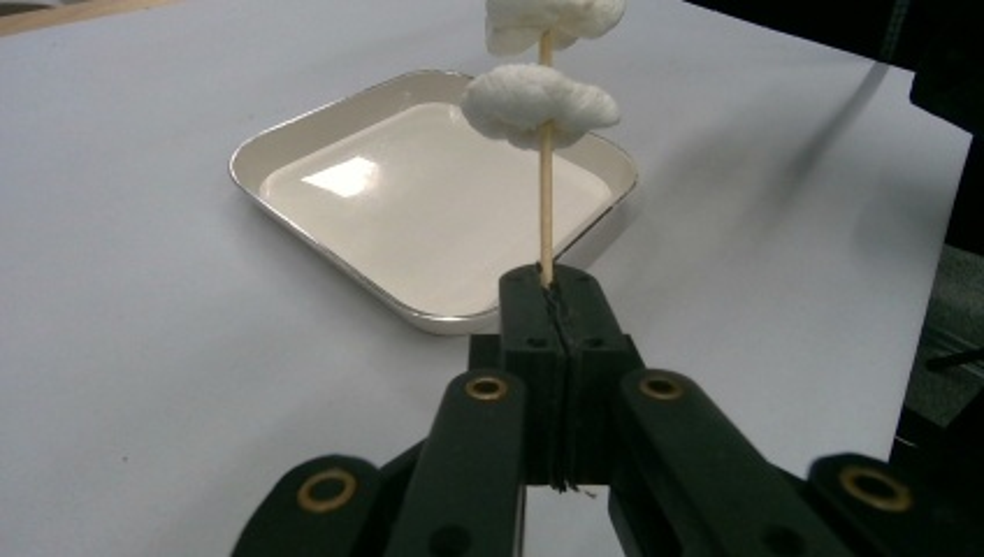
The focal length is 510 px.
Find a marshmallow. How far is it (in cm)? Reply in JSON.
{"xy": [523, 96], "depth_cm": 10.3}
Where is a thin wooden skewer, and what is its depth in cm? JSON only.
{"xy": [544, 131], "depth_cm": 11.4}
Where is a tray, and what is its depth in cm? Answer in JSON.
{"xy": [404, 193], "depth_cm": 24.3}
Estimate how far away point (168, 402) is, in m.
0.161
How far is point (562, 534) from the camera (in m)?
0.145
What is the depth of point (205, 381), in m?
0.167
